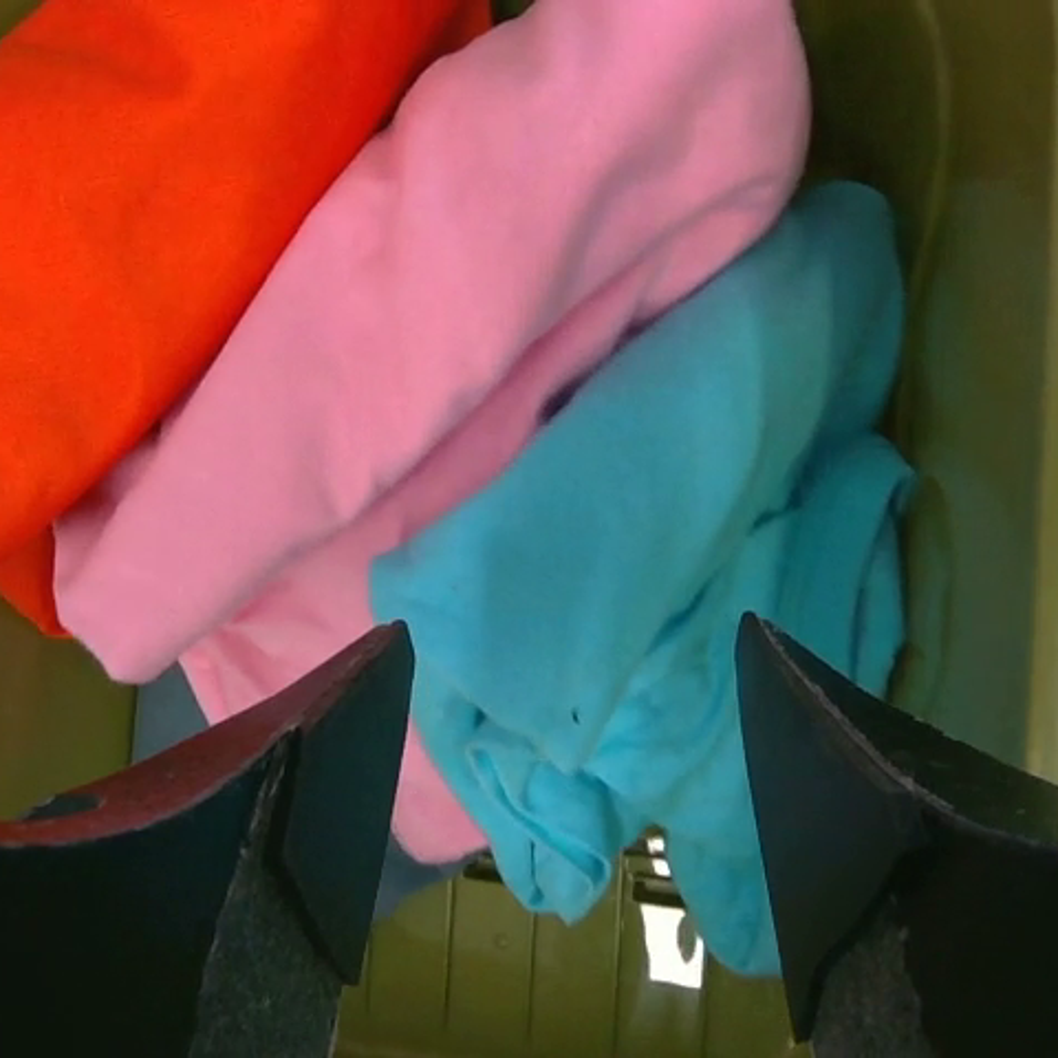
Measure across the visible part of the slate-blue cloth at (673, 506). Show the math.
Physical size: about 21.8 cm
Endpoints: (524, 901), (783, 217)
Size in pixels = sqrt((783 - 524)^2 + (901 - 217)^2) = 731 px
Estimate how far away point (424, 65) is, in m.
0.212
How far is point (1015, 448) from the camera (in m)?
0.162
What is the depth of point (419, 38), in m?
0.205
